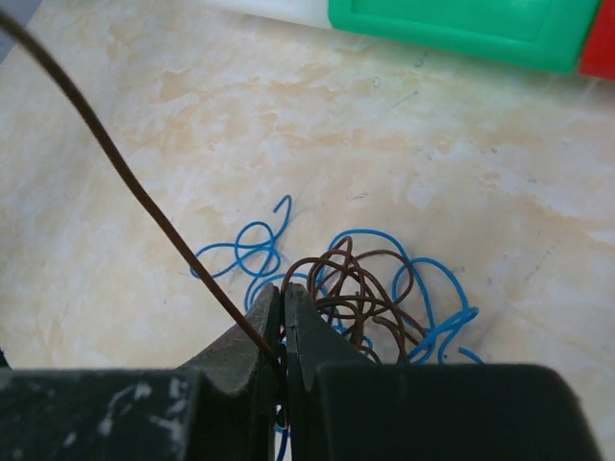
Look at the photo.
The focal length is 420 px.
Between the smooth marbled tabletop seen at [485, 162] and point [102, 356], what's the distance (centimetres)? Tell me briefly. The distance separating the smooth marbled tabletop seen at [485, 162] and point [102, 356] is roughly 24.9cm.
